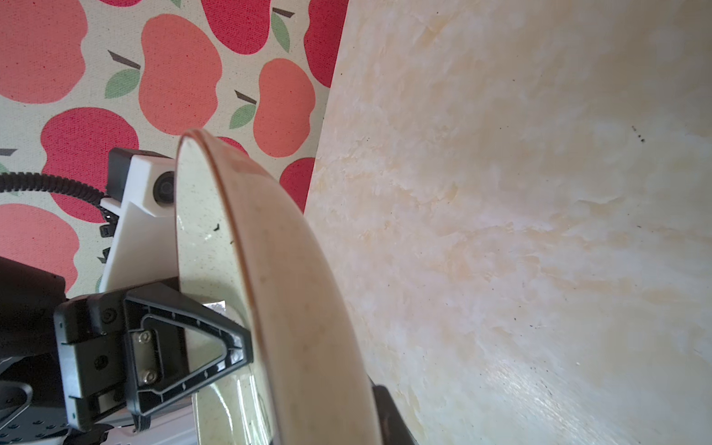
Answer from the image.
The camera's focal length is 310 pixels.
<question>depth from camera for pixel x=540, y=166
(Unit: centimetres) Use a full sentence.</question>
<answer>The camera sees pixel x=540, y=166 at a depth of 28.4 cm.</answer>
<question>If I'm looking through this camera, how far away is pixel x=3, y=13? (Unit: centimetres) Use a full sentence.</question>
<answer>From where the picture was taken, pixel x=3, y=13 is about 41.1 cm away.</answer>
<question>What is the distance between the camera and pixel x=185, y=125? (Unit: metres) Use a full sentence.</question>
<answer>The estimated depth of pixel x=185, y=125 from the camera is 0.568 m.</answer>
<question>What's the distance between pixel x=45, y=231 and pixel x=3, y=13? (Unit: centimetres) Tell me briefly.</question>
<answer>Straight-line distance, pixel x=45, y=231 to pixel x=3, y=13: 30.5 cm.</answer>
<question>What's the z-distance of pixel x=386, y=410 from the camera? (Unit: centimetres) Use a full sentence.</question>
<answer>The distance between the lens and pixel x=386, y=410 is 7.9 cm.</answer>
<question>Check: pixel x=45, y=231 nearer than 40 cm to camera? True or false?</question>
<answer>false</answer>
